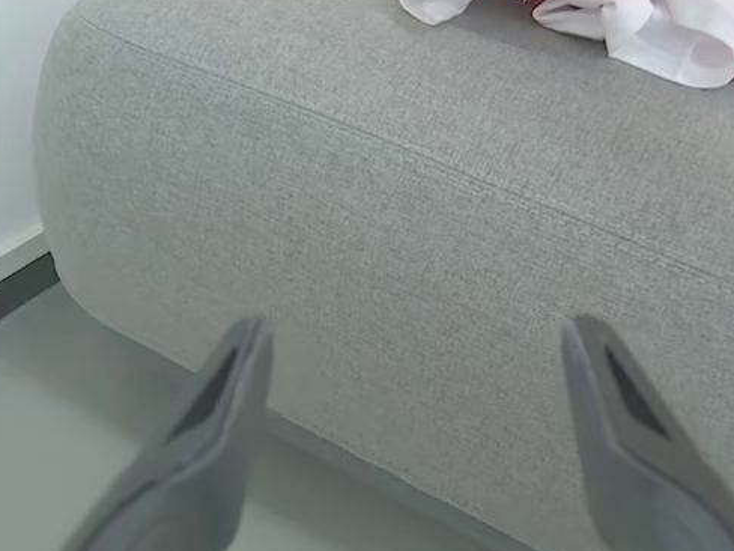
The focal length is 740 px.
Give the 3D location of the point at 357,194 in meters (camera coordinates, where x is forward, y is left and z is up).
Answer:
(0.396, 0.004, 0.044)

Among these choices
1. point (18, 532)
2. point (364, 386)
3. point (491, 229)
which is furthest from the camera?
point (18, 532)

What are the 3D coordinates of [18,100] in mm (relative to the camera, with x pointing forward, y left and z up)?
(618, 284, 144)

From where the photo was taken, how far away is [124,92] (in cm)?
44.4

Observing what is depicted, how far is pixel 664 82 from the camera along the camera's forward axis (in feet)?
1.349

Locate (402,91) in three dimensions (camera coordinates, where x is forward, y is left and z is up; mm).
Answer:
(402, -21, 101)

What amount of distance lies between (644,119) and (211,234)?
0.256m

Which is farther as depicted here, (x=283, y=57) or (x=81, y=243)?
(x=81, y=243)

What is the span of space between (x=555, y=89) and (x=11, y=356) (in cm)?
51.2

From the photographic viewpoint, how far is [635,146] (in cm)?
37.6

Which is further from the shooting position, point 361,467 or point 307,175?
point 361,467

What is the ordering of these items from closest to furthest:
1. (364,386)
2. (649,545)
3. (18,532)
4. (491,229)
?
(649,545) → (491,229) → (364,386) → (18,532)

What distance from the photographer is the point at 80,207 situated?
48.9 centimetres

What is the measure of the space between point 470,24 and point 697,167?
0.161m

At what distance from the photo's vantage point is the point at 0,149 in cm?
62.3

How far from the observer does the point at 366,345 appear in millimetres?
423

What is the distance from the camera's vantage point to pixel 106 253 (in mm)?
496

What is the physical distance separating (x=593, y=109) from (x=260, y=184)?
188 millimetres

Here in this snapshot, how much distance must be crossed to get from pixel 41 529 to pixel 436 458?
0.995 feet

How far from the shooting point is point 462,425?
0.417 metres

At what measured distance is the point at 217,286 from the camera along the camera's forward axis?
0.459 m

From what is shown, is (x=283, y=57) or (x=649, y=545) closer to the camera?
(x=649, y=545)

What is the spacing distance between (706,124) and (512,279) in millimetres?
140
